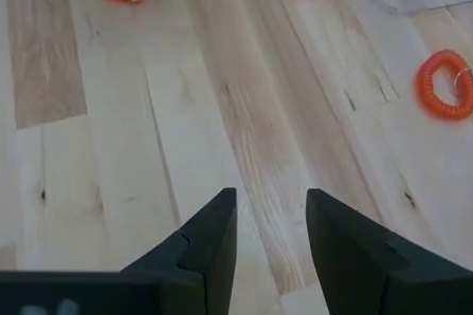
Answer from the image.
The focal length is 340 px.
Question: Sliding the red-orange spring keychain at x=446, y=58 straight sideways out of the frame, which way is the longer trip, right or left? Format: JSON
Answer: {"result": "left"}

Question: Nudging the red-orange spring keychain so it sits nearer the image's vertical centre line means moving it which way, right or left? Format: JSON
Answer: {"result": "left"}

